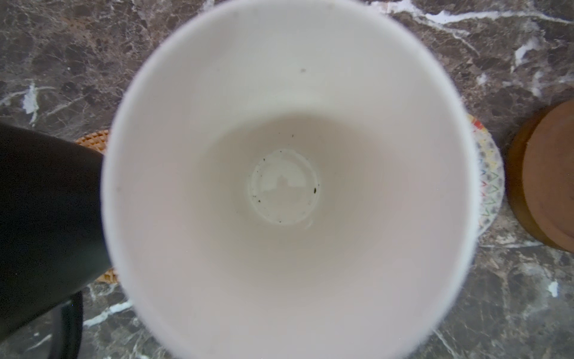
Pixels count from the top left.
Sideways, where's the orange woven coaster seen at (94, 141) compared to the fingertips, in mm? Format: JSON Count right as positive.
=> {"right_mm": -135}
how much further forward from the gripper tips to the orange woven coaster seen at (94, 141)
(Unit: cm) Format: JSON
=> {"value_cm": 8.5}
